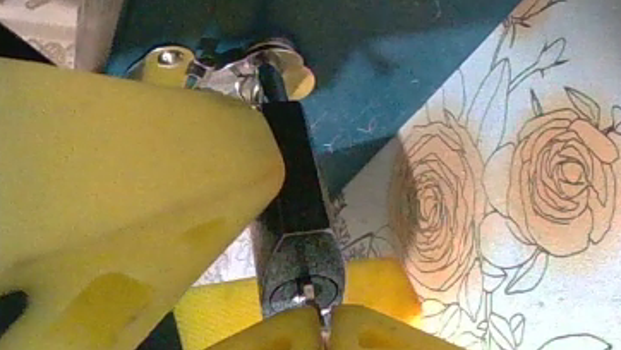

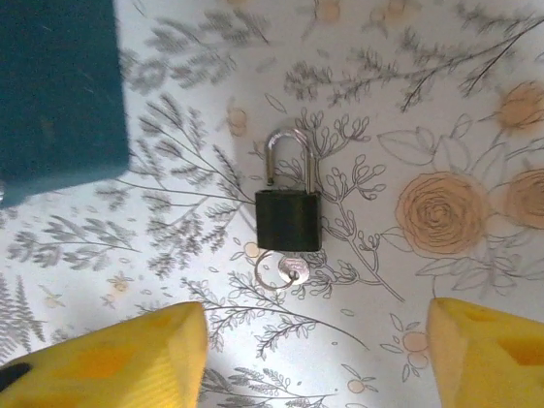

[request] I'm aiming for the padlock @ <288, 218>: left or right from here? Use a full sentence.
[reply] The lateral correction needed for the padlock @ <288, 218> is to the left.
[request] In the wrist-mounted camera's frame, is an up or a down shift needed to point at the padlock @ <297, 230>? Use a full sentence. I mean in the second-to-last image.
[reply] For pointing at the padlock @ <297, 230>, the required shift in the wrist image is up.
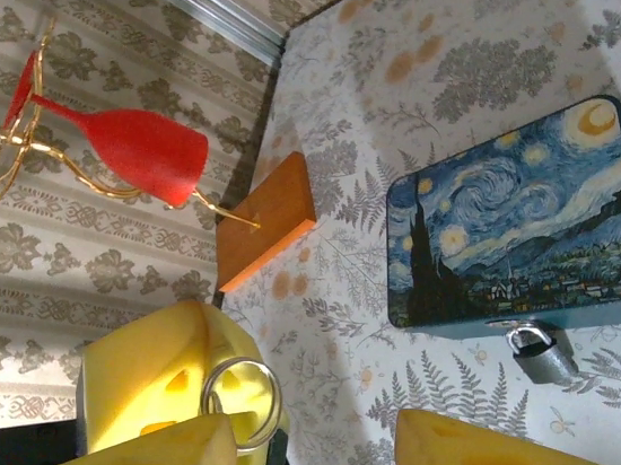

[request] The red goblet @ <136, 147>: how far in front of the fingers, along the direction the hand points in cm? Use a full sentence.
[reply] Looking down the gripper's axis, the fingertips are behind the red goblet @ <136, 147> by 35.8 cm.
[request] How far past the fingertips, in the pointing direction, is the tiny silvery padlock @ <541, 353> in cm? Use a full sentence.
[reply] The along-axis distance from the fingertips to the tiny silvery padlock @ <541, 353> works out to 17.3 cm.
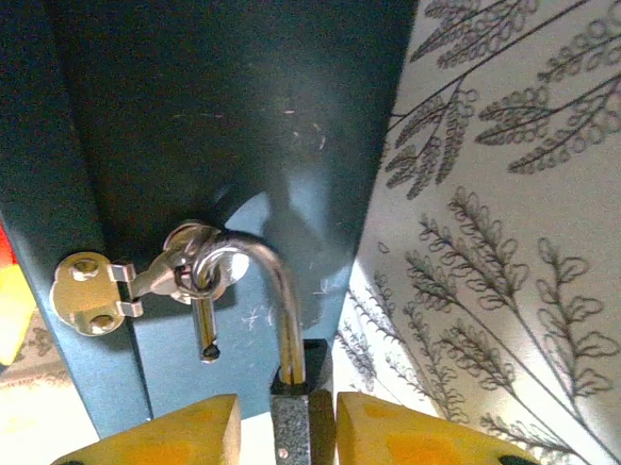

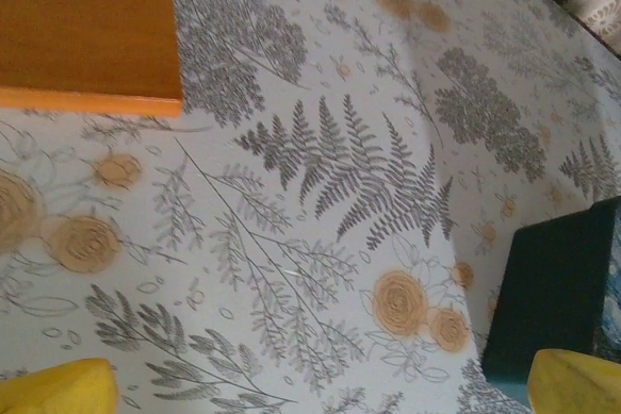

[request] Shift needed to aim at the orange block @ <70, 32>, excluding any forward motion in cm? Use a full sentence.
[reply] You point straight at the orange block @ <70, 32> after moving 11.8 cm to the left and 6.9 cm up.
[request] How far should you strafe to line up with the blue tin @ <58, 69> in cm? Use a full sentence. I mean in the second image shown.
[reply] With respect to the gripper tips, the lateral displacement of the blue tin @ <58, 69> is 11.5 cm to the left.
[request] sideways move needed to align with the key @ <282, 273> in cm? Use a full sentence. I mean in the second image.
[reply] The lateral move that lines the hand up with the key @ <282, 273> is 1.6 cm to the left.
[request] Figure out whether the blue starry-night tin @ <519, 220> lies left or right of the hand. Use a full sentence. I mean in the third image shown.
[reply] To line up with the blue starry-night tin @ <519, 220>, the gripper must shift right.
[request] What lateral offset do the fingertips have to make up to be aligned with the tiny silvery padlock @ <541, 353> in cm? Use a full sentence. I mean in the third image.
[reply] The side offset from the fingertips to the tiny silvery padlock @ <541, 353> works out to 15.9 cm to the right.
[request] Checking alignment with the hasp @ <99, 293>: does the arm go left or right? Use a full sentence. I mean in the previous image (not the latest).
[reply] Relative to my fingers, the hasp @ <99, 293> is on my left.
